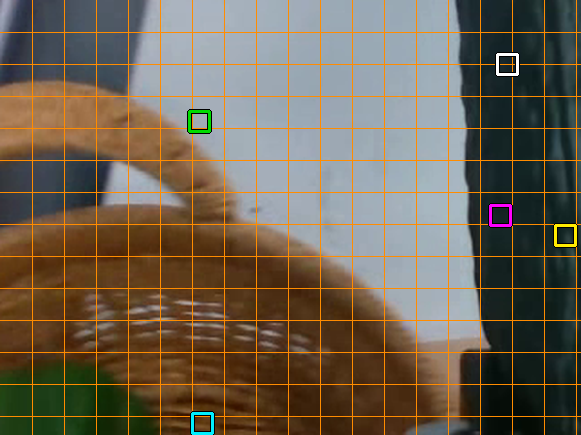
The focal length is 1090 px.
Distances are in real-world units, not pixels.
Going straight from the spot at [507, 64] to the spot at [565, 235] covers 2.6 centimetres.
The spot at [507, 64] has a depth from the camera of 15.1 centimetres.
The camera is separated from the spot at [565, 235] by 14.4 centimetres.
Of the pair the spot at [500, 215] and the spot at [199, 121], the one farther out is the spot at [199, 121].
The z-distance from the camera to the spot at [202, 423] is 40.7 centimetres.
